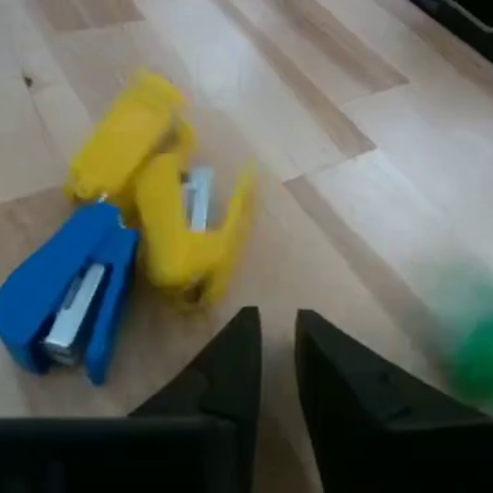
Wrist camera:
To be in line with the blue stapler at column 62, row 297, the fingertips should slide 0.046 m left.
